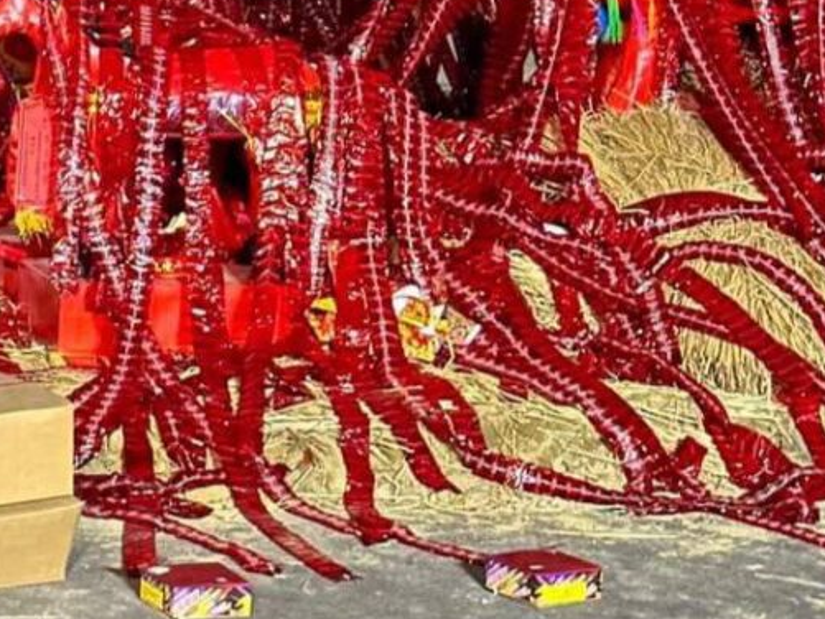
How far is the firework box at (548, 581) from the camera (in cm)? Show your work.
Edges: (480, 578), (602, 578)
Real span ~ 24.3 cm
Span in pixels = 602 - 480 = 122 px
Focal length ~ 2310 px
Distance from the camera = focal length * real span / span in pixels = 2310 * 24.3 / 122 = 460.1 cm
